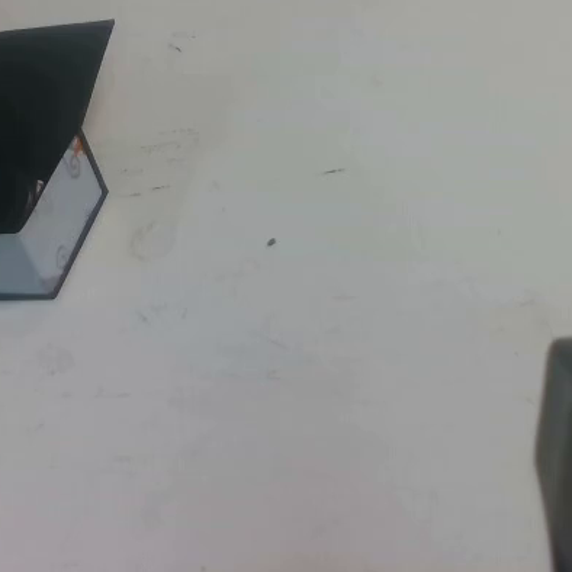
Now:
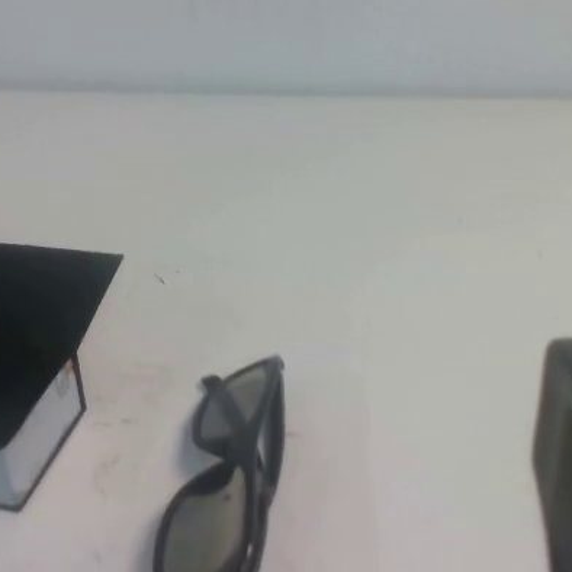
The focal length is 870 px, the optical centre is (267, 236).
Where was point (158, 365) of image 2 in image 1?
[180, 130]
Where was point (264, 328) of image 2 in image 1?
[289, 70]
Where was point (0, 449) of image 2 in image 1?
[15, 233]
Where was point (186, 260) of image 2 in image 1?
[194, 21]
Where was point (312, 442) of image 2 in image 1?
[358, 170]
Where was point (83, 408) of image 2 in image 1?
[106, 187]
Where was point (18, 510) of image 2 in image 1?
[53, 297]
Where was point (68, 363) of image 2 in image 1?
[75, 144]
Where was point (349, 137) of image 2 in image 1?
out of view
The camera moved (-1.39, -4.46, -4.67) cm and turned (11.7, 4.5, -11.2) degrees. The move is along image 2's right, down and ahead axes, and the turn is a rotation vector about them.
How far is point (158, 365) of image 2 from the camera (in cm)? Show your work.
Same point in image 1: (180, 130)
Lens distortion: small
With the camera's turn undone = (180, 130) rotated by (-11.7, -4.5, 11.2) degrees = (116, 285)
Disparity in y = 285 - 365 = -80 px
Pixels from centre = 285 - 236 = 49 px
Depth = (focal length * move down - pixels from centre * move ahead) / disparity = (870 * (-4.46) - 49 * (-4.67)) / (-80) = (-3880.2 - (-228.83)) / (-80) = -3651.37 / (-80) = 45.6 cm
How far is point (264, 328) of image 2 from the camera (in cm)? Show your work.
Same point in image 1: (289, 70)
Lens distortion: small
With the camera's turn undone = (289, 70) rotated by (-11.7, -4.5, 11.2) degrees = (235, 249)
Disparity in y = 249 - 328 = -79 px
Pixels from centre = 249 - 236 = 13 px
Depth = (focal length * move down - pixels from centre * move ahead) / disparity = (870 * (-4.46) - 13 * (-4.67)) / (-79) = (-3880.2 - (-60.71)) / (-79) = -3819.49 / (-79) = 48.3 cm
